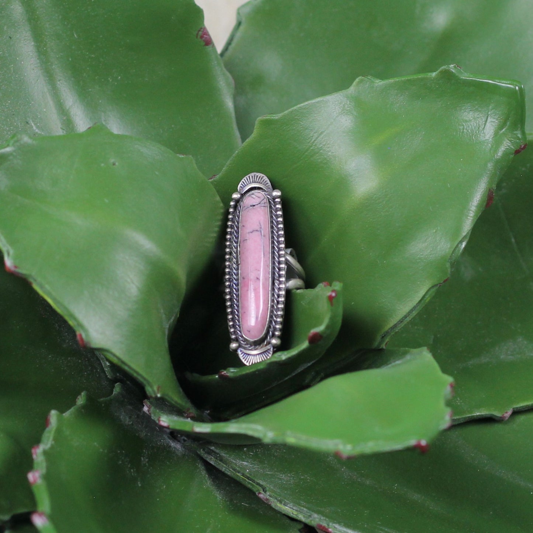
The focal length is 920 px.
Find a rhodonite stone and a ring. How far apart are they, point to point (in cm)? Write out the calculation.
Rhodonite stone: pixel (255, 265), depth ≈ 21.9 cm
Ring: pixel (257, 269), depth ≈ 21.8 cm
Gap across the image ≈ 0.1 cm
Depth gap = 21.9 - 21.8 = 0.1 cm
Distance = sqrt(gap across the image^2 + depth gap^2) = sqrt(0.1^2 + 0.1^2) = 0.1 cm
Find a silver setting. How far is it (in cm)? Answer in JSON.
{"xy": [277, 273], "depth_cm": 22.1}
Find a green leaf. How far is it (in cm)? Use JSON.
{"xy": [385, 186], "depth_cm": 22.3}
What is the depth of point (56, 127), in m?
0.258
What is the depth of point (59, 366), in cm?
23.4
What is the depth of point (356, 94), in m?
0.226
